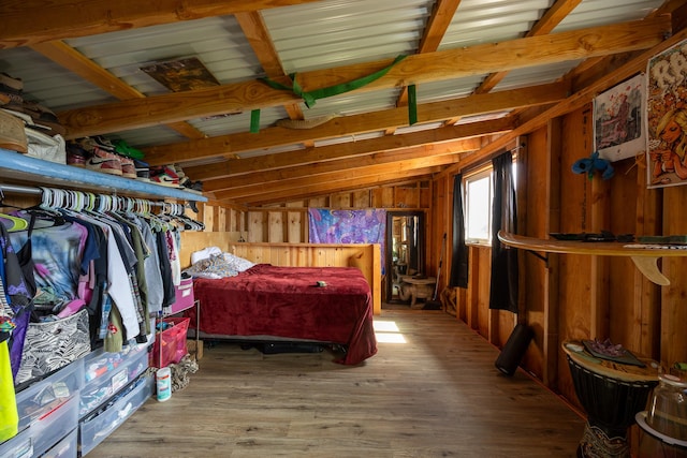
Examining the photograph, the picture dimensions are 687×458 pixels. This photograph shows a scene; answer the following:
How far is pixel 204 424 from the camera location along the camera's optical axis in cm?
202

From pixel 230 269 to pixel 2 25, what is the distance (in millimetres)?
2855

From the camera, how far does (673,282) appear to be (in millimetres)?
1564

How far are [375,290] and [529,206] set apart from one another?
8.63 ft

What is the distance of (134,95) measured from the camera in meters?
1.74

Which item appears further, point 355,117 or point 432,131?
point 432,131

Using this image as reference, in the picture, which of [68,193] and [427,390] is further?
[427,390]

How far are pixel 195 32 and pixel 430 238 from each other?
5.19 meters

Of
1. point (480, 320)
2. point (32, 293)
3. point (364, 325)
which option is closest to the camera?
point (32, 293)

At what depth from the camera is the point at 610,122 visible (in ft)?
6.37

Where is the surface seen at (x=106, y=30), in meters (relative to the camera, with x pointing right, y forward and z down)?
(-0.88, 1.09, -0.73)

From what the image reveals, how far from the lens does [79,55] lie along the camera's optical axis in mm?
1348

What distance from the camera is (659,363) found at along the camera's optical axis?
1611mm

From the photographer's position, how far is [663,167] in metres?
1.55

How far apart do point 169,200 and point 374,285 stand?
3168mm

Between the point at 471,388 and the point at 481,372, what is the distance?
0.36m

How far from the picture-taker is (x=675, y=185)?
150 cm

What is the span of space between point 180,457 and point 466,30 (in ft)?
9.66

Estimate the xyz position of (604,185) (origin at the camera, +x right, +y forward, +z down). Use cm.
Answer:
(182, 205, -31)

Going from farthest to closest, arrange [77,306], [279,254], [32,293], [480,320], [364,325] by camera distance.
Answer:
[279,254] → [480,320] → [364,325] → [77,306] → [32,293]

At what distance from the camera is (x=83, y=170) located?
159cm

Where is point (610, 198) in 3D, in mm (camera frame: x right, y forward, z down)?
(1856, 2055, -209)

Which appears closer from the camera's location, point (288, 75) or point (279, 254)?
point (288, 75)
